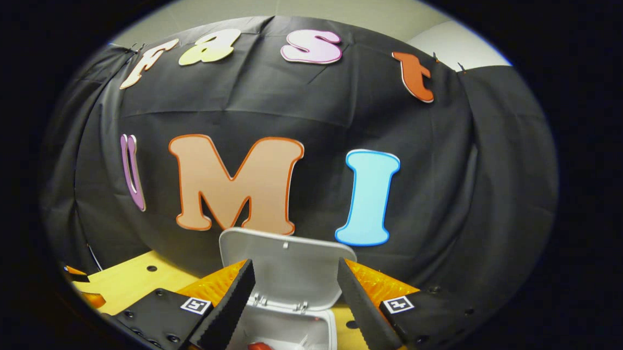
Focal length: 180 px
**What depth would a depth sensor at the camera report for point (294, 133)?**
43.2 cm

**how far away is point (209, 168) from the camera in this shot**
39.4 cm

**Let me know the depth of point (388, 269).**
43.5 cm

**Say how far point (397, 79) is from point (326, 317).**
78.8 cm

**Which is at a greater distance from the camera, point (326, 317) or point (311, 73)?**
Point (311, 73)

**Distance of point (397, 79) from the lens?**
46.9 cm

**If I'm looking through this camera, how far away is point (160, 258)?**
47.8 cm

